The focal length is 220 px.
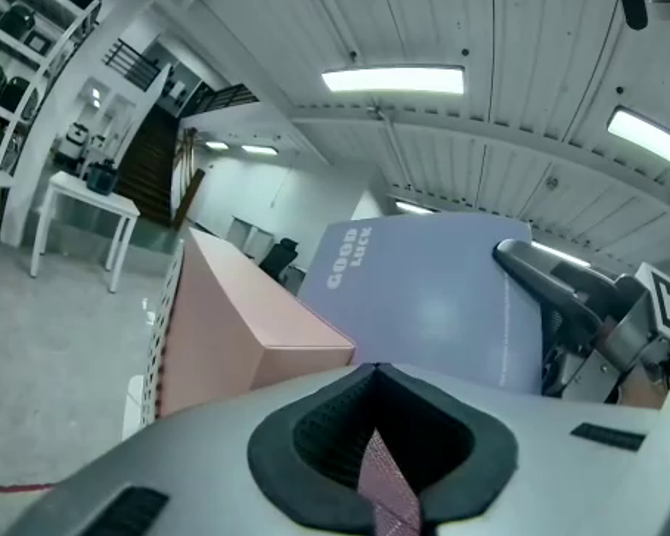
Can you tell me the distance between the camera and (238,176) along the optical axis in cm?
492.2

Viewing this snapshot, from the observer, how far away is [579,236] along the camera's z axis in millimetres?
2154

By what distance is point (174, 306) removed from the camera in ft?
0.617

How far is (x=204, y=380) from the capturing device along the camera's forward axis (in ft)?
0.365

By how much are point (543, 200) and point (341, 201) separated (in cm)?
303.6

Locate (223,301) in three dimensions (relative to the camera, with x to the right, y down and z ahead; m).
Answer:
(-0.060, 0.018, 0.116)

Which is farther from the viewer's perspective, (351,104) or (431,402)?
(351,104)

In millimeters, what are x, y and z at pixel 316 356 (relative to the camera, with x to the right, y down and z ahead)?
(-9, 41, 102)

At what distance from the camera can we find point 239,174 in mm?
4910

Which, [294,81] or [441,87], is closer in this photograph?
[441,87]

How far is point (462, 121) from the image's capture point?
167.6 cm

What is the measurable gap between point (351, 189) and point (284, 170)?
5.461 ft

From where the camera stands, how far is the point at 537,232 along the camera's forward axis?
2.674 meters

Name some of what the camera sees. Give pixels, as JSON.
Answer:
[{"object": "notebook", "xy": [425, 299]}]

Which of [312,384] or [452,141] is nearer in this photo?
[312,384]

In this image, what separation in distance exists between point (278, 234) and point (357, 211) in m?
1.544

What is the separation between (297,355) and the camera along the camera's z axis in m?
0.094

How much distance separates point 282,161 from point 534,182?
4455 mm
